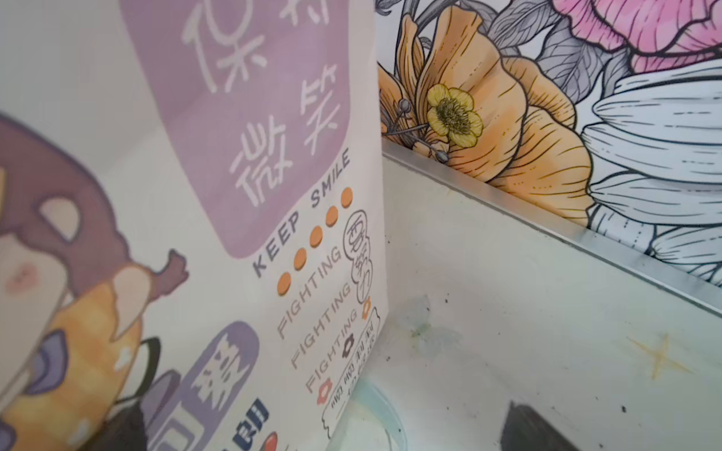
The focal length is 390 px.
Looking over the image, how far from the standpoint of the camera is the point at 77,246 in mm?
66

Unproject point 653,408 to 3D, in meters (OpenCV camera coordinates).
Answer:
(0.173, 0.102, 0.253)

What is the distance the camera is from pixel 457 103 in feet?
1.192

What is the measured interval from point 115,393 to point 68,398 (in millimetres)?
11

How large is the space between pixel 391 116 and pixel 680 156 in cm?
24.2

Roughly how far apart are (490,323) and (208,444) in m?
0.220

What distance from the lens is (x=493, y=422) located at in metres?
0.250

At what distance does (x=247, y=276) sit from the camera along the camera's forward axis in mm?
113

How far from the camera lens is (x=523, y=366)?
0.888 feet

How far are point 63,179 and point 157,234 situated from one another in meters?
0.023

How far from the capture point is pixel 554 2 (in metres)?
0.266

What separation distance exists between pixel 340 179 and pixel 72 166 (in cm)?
9.6

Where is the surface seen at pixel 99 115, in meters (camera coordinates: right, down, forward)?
(-0.046, -0.018, 0.063)

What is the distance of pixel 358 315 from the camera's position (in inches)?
8.27

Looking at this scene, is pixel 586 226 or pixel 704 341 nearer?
pixel 704 341

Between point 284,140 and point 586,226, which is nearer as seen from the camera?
point 284,140

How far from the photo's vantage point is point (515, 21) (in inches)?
11.34

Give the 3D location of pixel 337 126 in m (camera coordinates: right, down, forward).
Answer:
(-0.009, -0.033, 0.134)

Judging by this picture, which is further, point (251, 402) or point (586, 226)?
point (586, 226)

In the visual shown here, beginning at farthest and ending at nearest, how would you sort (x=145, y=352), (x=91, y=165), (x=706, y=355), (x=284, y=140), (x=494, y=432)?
(x=706, y=355) → (x=494, y=432) → (x=284, y=140) → (x=145, y=352) → (x=91, y=165)

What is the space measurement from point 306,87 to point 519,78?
25.4cm

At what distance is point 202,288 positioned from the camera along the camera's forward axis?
98mm

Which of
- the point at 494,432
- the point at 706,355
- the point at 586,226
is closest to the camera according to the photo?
the point at 494,432
